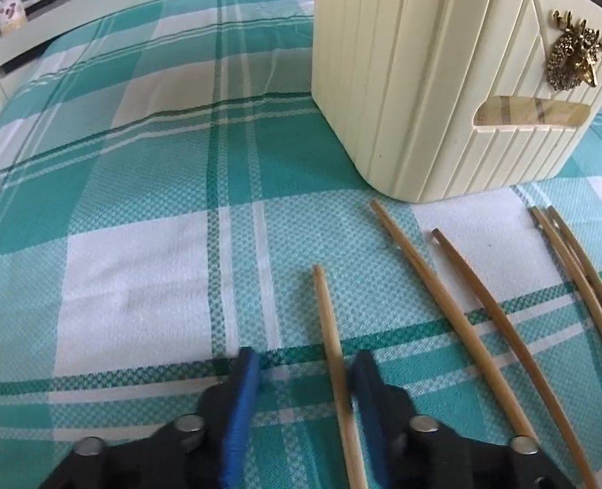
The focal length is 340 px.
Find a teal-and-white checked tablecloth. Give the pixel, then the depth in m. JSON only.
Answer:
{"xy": [130, 216], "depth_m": 0.159}

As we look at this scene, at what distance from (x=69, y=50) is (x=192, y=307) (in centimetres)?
43.5

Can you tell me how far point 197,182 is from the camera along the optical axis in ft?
0.56

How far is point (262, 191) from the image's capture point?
167 millimetres

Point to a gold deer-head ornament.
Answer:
(576, 49)

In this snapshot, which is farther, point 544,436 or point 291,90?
point 291,90

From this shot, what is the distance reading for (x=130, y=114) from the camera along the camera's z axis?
0.695ft

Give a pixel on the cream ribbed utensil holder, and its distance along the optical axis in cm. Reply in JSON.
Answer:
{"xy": [433, 73], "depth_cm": 10.5}

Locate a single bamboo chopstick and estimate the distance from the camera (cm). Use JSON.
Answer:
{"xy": [343, 421], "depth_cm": 10.7}

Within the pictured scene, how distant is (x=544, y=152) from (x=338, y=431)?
180 millimetres

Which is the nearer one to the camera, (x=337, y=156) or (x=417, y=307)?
(x=417, y=307)

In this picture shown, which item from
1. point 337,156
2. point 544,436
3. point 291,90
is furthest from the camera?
point 291,90

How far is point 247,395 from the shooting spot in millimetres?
95

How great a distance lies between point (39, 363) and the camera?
114 mm

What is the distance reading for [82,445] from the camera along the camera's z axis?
0.197 feet

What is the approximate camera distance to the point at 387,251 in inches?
5.86

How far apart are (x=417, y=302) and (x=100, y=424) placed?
5.51 inches

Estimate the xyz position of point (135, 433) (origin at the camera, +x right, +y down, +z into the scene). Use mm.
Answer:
(-63, 70, 103)

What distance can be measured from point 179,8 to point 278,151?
34.7 cm

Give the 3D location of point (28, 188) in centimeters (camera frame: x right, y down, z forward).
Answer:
(-18.5, -4.3, 17.6)

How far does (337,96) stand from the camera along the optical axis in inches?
6.80
